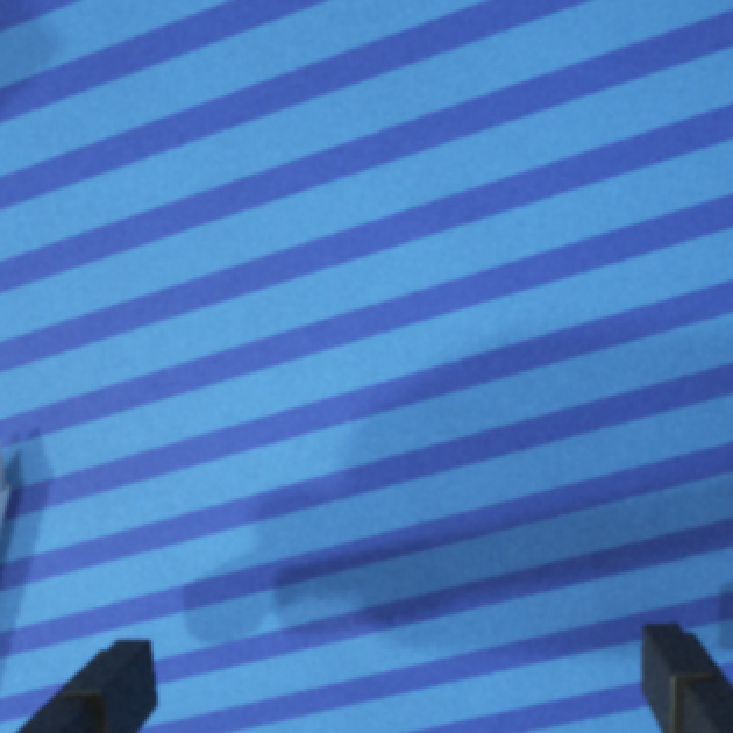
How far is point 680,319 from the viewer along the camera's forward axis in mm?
128

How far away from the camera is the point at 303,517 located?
152mm

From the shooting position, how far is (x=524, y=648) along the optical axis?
144mm

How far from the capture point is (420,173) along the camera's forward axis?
137 millimetres

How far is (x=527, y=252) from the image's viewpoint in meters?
0.134

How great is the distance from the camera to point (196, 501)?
0.518 ft

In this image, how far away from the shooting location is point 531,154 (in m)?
0.131
